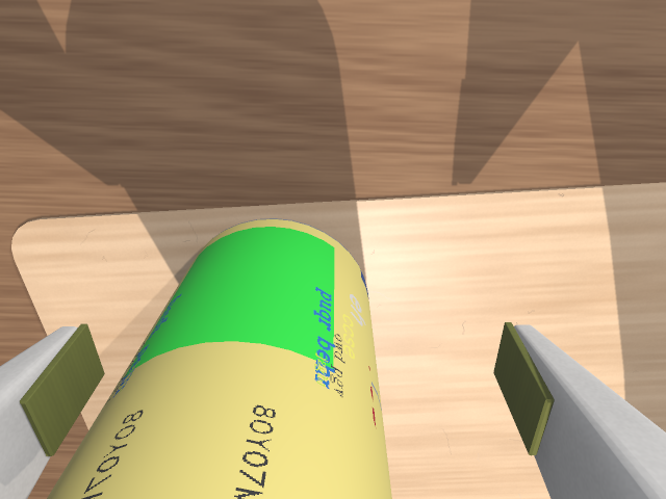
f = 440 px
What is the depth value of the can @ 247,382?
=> about 80 millimeters
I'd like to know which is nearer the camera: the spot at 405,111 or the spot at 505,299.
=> the spot at 405,111
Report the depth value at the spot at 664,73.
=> about 131 millimeters
